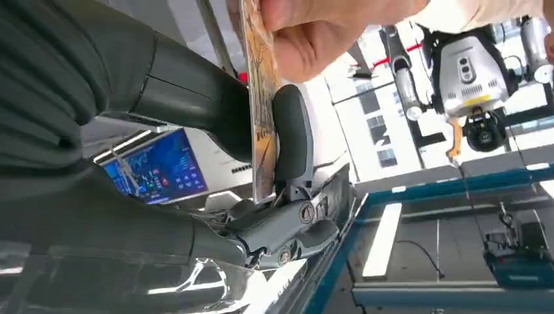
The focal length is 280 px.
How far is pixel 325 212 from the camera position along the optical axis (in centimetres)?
298.0

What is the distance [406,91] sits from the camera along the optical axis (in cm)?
162.1

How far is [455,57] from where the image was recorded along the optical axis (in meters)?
1.418

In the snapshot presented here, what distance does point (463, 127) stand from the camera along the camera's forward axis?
158.1 cm

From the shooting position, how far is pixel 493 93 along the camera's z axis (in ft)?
4.504

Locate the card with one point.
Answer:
(261, 98)

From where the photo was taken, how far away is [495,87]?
1362 mm
